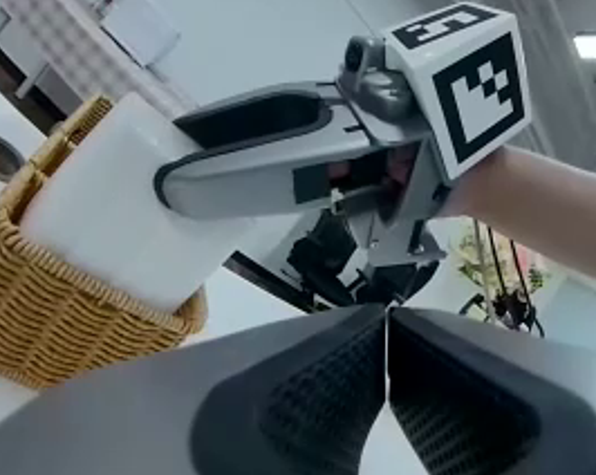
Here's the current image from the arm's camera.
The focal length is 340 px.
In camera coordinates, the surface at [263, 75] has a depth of 223.3cm.
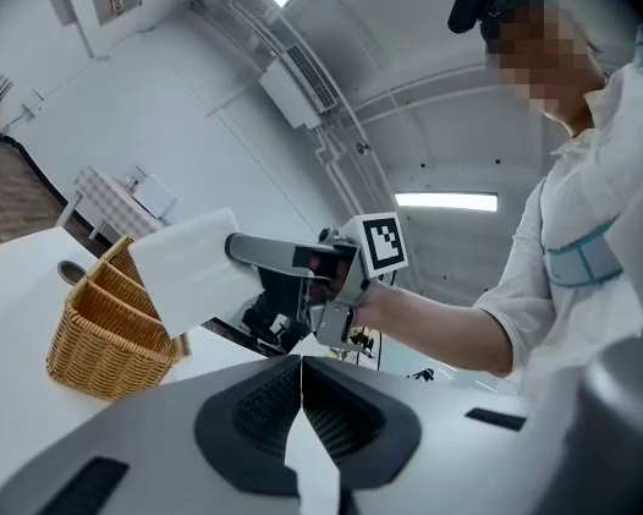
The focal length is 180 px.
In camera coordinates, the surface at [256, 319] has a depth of 244.6cm.
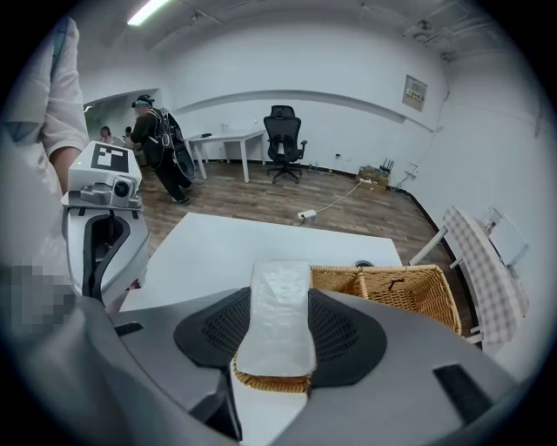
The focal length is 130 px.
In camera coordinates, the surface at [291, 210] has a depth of 162.3cm.
